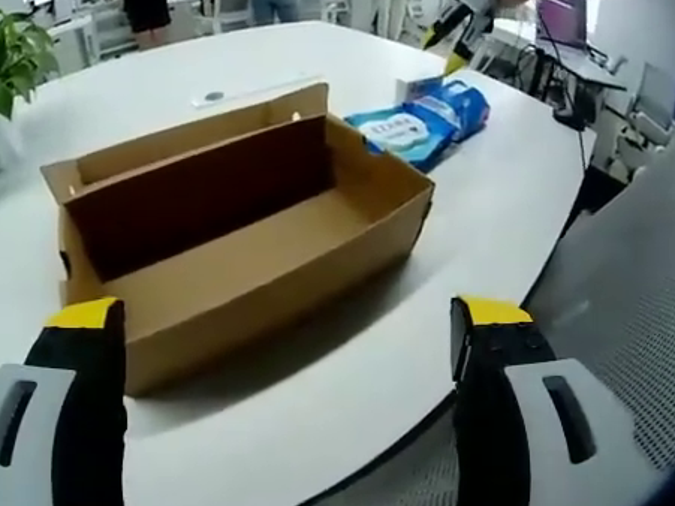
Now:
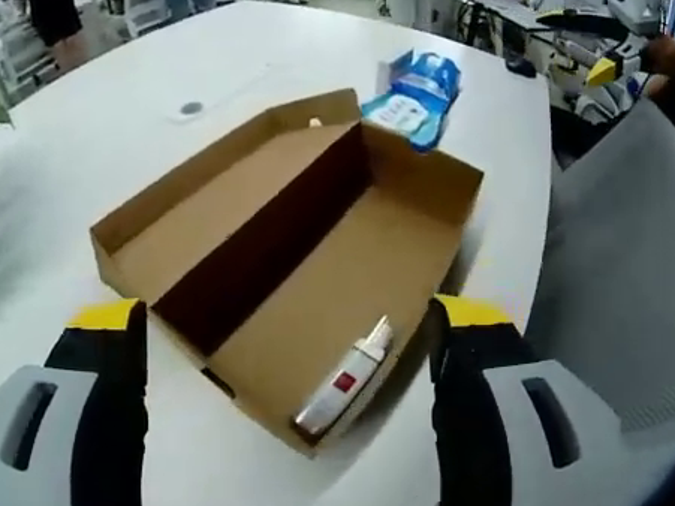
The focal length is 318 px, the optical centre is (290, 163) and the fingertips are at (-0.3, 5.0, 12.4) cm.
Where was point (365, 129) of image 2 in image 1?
[328, 125]
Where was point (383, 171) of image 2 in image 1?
[342, 172]
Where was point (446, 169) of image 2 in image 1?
[397, 174]
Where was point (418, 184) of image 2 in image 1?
[371, 191]
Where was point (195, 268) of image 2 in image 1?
[109, 187]
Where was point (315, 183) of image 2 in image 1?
[254, 158]
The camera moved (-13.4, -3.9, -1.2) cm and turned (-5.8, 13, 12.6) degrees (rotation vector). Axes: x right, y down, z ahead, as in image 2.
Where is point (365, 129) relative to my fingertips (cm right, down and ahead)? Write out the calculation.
Match in image 1: (328, 125)
Lens distortion: small
With the camera's turn undone = (328, 125) rotated by (5.8, -13, -12.6) degrees = (243, 92)
Shift in x = 243 - 365 = -122 px
Pixels from centre = 243 - 290 = -47 px
Depth = (focal length × move right - pixels from centre × move ahead) / shift = (318 × (-13.4) - (-47) × (-1.2)) / (-122) = (-4261.2 - 56.4) / (-122) = -4317.6 / (-122) = 35.4 cm
Right of the camera ≈ 8.6 cm
Down from the camera ≈ -3.9 cm
Offset = (right, down, depth) - fingertips = (8.6, -3.9, 35.4) - (-0.3, 5.0, 12.4) = (8.9, -8.9, 23.0) cm
Between the fingers? no
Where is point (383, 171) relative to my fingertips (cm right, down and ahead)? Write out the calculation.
Match in image 1: (342, 172)
Lens distortion: small
With the camera's turn undone = (342, 172) rotated by (5.8, -13, -12.6) degrees = (267, 136)
Shift in x = 267 - 383 = -116 px
Pixels from centre = 267 - 290 = -23 px
Depth = (focal length × move right - pixels from centre × move ahead) / shift = (318 × (-13.4) - (-23) × (-1.2)) / (-116) = (-4261.2 - 27.6) / (-116) = -4288.8 / (-116) = 37.0 cm
Right of the camera ≈ 11.3 cm
Down from the camera ≈ 0.9 cm
Offset = (right, down, depth) - fingertips = (11.3, 0.9, 37.0) - (-0.3, 5.0, 12.4) = (11.6, -4.1, 24.6) cm
Between the fingers? no
